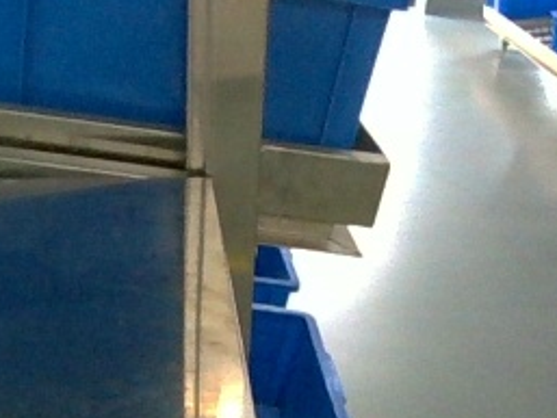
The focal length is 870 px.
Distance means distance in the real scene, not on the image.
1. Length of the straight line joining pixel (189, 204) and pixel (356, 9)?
248 millimetres
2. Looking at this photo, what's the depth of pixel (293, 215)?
862 millimetres
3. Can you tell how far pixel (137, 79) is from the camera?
827 millimetres
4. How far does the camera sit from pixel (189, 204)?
714 millimetres
